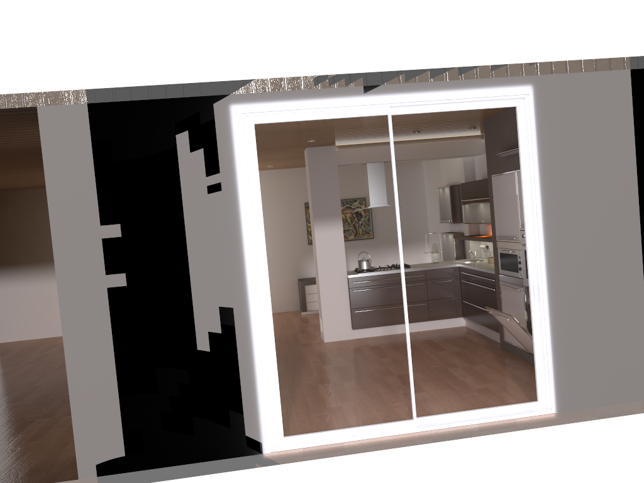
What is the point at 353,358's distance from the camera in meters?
6.77

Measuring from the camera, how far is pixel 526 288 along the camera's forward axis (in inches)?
232

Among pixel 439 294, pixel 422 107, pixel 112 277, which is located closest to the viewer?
pixel 112 277

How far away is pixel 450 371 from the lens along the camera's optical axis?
231 inches

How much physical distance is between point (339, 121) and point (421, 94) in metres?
1.58

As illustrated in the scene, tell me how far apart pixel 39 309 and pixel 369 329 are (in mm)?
6189

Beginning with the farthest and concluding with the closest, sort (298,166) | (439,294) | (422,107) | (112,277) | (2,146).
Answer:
1. (298,166)
2. (439,294)
3. (2,146)
4. (422,107)
5. (112,277)

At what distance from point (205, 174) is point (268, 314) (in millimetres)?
1138

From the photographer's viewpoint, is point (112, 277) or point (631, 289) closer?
point (112, 277)

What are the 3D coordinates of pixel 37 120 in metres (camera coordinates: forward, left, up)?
(4.39, 2.24, 0.95)

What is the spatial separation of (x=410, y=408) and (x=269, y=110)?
281 cm

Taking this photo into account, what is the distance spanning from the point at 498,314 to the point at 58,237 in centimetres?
411

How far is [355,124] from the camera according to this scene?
19.8 ft

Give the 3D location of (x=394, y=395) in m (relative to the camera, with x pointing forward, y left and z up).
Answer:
(5.27, -0.68, -1.46)

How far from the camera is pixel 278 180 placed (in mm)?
10516

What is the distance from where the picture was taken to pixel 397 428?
4368 mm

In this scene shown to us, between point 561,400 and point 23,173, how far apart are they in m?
7.15

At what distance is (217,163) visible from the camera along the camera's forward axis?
162 inches

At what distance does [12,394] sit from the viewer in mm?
6508

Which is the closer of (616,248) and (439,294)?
(616,248)

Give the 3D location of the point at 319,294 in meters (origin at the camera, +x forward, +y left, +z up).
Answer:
(7.84, 0.04, -0.74)

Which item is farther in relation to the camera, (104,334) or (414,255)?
(414,255)

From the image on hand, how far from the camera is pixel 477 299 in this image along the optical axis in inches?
288
